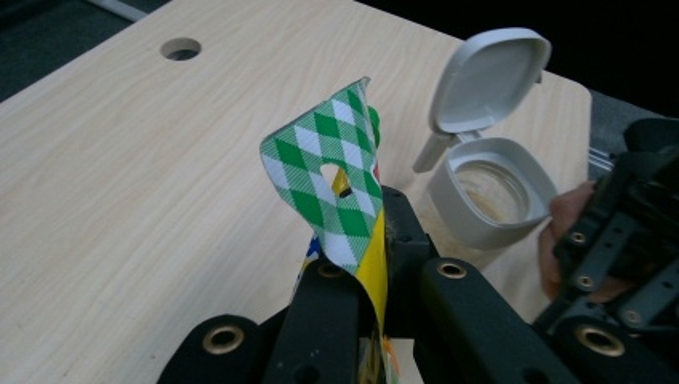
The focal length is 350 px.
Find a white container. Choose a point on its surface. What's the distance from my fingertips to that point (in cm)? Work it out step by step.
Where the fingertips would meet: at (369, 215), depth ≈ 11.4 cm
White container: at (490, 188), depth ≈ 28.1 cm
Ahead = object depth - fingertip depth = 28.1 - 11.4 = 16.7 cm
Right of the fingertips ≈ 11.3 cm
Down from the fingertips ≈ -1.1 cm
Distance = √(ahead² + right² + down²) = √(16.7² + 11.3² + (-1.1)²) = 20.2 cm
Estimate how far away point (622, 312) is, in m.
0.153
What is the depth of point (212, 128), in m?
0.376
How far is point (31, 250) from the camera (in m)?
0.282
